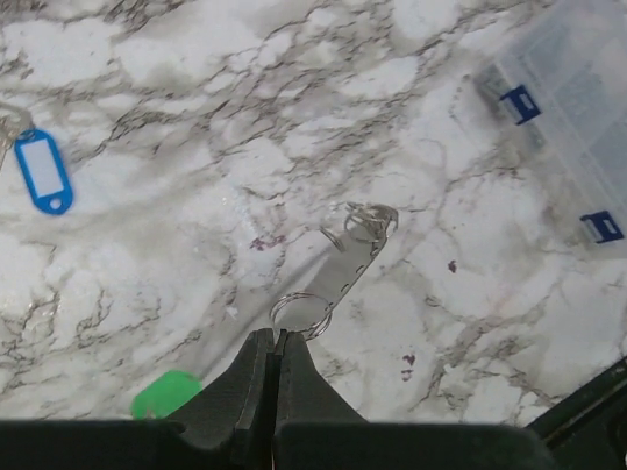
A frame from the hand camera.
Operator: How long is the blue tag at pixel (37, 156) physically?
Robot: 5.0 cm
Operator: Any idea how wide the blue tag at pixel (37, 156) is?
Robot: 2.2 cm
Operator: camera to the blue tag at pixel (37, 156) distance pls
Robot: 25.4 cm
